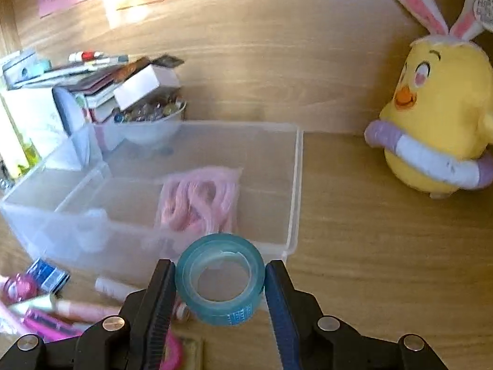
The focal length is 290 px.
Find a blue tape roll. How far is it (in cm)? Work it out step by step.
Pixel: (217, 247)
Edge pixels: (220, 233), (220, 325)
Apparent size = 325 − 233 = 92 px
Physical size ≈ 4.0 cm
Depth = focal length × physical size / apparent size = 290 × 4.0 / 92 = 12.6 cm
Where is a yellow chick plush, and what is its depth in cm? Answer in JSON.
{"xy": [439, 124], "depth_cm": 20.3}
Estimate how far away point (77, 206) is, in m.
0.313
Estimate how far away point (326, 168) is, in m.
0.333
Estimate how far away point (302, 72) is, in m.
0.360
